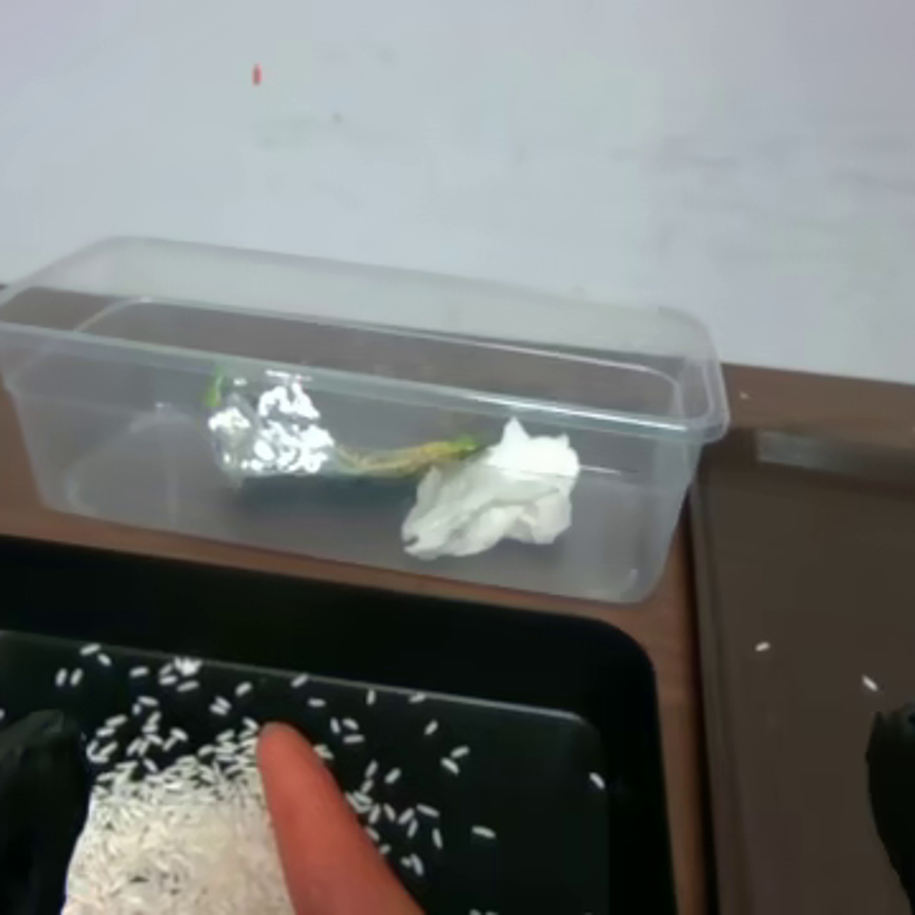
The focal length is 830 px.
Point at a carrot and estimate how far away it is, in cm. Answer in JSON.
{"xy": [336, 873], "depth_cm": 21.6}
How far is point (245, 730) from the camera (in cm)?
29.3
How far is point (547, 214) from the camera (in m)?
0.576
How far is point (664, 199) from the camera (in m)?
0.564
